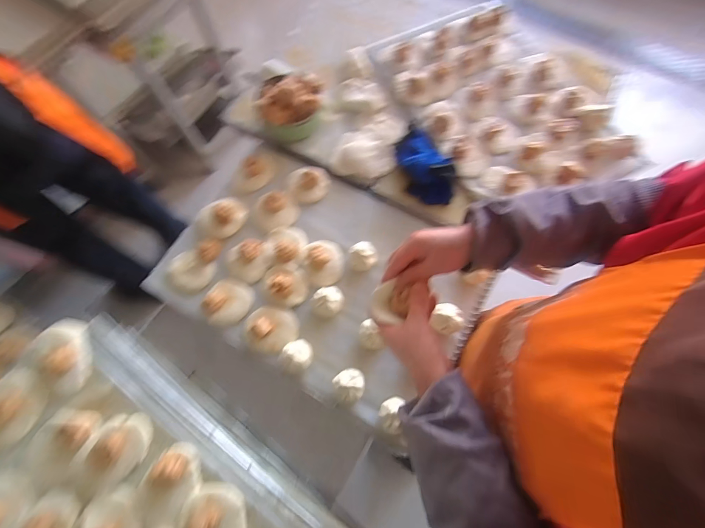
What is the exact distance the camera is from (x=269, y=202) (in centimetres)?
67.9

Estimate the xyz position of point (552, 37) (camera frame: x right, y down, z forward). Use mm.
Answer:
(1212, -1372, 1955)

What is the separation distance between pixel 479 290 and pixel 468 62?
56.4cm

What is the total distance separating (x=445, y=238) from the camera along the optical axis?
1.313 ft

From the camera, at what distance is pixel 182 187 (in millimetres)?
1713

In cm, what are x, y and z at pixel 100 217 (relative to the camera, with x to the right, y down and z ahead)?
(-87.0, -16.2, 111.5)

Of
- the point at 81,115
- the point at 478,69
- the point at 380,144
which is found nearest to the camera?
the point at 380,144

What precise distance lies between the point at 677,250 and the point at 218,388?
2.250 ft

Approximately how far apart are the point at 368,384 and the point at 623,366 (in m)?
0.445

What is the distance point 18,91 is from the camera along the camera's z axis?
2.321 feet

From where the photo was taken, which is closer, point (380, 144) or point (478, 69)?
point (380, 144)

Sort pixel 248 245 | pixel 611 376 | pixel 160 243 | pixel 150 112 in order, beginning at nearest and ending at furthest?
1. pixel 611 376
2. pixel 248 245
3. pixel 160 243
4. pixel 150 112

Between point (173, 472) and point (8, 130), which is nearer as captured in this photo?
point (173, 472)

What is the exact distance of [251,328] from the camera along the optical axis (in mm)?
578

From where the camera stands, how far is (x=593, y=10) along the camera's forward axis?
6.552ft

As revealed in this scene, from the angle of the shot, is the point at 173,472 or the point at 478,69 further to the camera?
the point at 478,69

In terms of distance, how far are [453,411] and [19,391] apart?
0.642 m

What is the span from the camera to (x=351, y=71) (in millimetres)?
798

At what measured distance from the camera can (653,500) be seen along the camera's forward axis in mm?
167

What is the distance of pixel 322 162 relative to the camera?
2.359 feet

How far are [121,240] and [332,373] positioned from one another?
1101mm

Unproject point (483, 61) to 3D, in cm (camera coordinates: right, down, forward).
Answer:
(32.2, -49.8, 79.2)

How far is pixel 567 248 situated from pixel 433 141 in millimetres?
423
